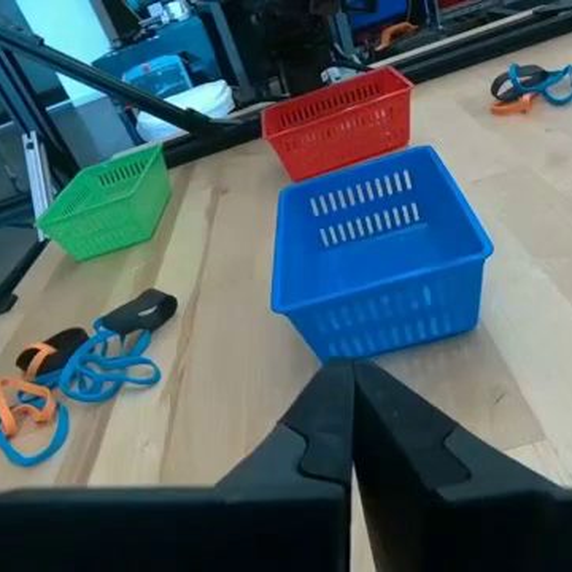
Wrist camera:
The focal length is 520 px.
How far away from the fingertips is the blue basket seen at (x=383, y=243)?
28.2 cm

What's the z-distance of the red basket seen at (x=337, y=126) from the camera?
49.5 cm

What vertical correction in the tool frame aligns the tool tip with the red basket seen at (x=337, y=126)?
2.9 cm up

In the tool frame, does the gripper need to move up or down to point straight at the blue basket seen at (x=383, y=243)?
down

